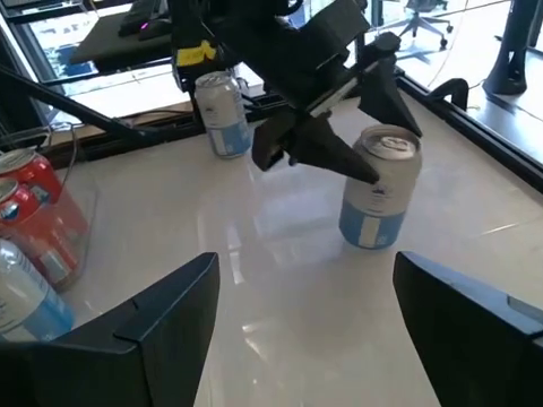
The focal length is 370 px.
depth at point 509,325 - 6 centimetres.
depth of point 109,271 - 44 centimetres.
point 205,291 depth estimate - 9 centimetres.
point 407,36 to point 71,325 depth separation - 302 centimetres.
